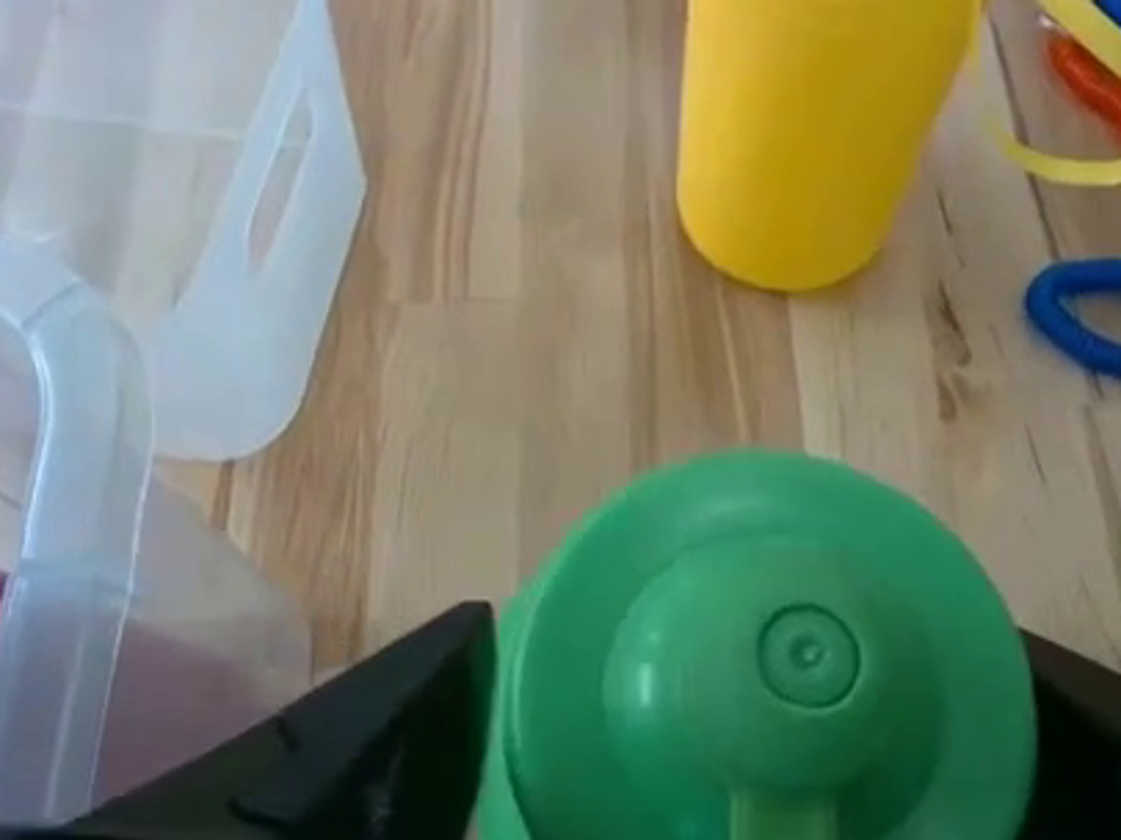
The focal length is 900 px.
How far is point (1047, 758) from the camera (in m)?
0.082
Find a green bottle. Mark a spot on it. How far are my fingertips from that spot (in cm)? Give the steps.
Where the fingertips would meet: pixel (720, 662), depth ~ 11.0 cm
Green bottle: pixel (763, 717), depth ~ 6.8 cm
Ahead = object depth - fingertip depth = 6.8 - 11.0 = -4.2 cm
Right of the fingertips ~ -0.1 cm
Down from the fingertips ~ -0.3 cm
Straight-line distance = sqrt(ahead**2 + right**2 + down**2) = sqrt((-4.2)**2 + (-0.1)**2 + (-0.3)**2) = 4.2 cm
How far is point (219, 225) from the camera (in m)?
0.209
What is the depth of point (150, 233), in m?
0.302
